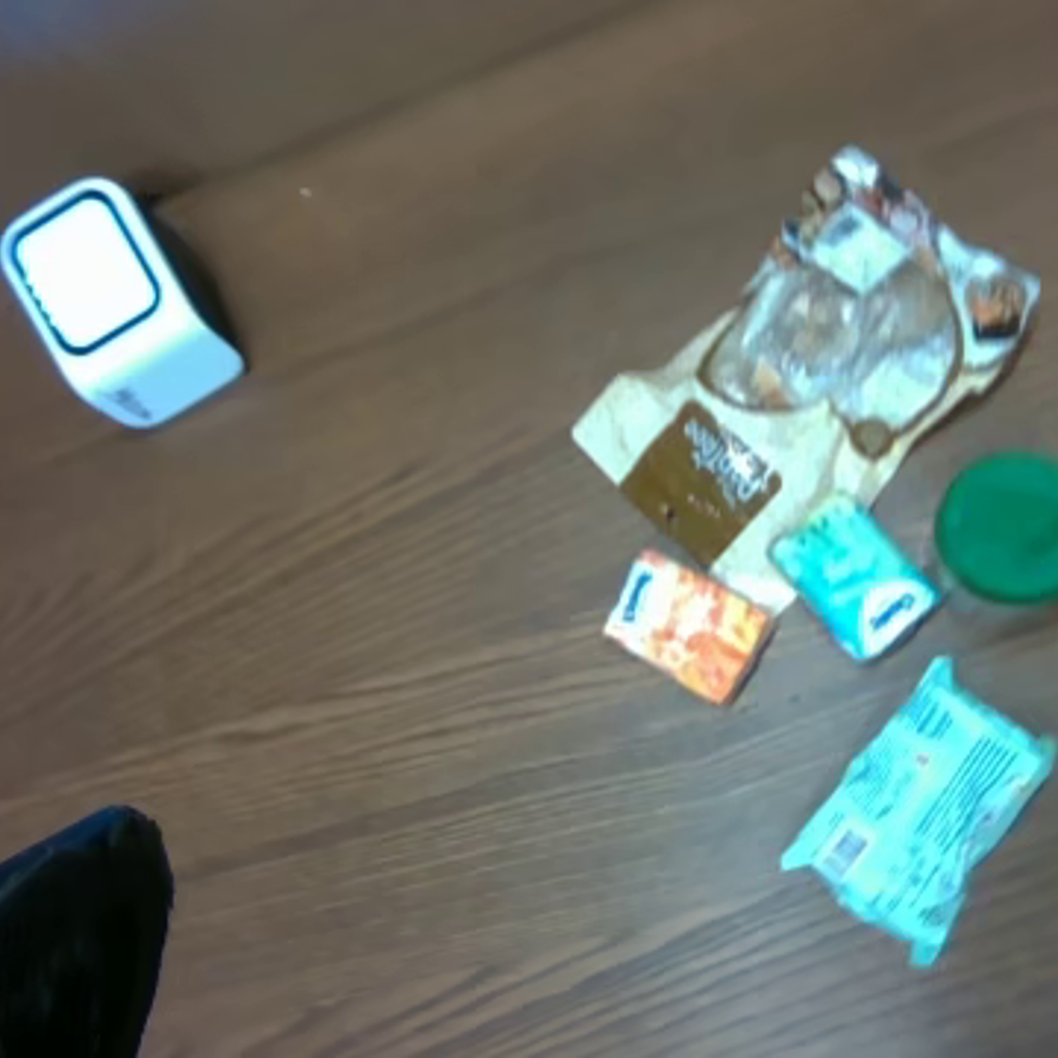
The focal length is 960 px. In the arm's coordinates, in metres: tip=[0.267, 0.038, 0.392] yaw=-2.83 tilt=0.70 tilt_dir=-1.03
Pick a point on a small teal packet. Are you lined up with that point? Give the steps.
Small teal packet: pixel (871, 592)
Where the gripper would land if lowered straight down: (812, 788)
Error right in the image ≈ 0.032 m
Error up in the image ≈ 0.094 m
Image right, in the arm's axes = (cos(yaw), sin(yaw)) = (cos(-2.83), sin(-2.83)) = (-0.952, -0.307)
Image up, in the arm's axes = (-sin(yaw), cos(yaw)) = (0.307, -0.952)
Move = error right × image right + error up × image up = 0.032 × (-0.952, -0.307) + 0.094 × (0.307, -0.952) = (-0.002, -0.099) m
New position = tip + move = (0.267, 0.038) + (-0.002, -0.099) = (0.265, -0.061) m
Distance to move = √((-0.002)² + (-0.099)²) = 0.099 m
Lined up (within 0.02 m)? 0.099 ≥ 0.02, so no
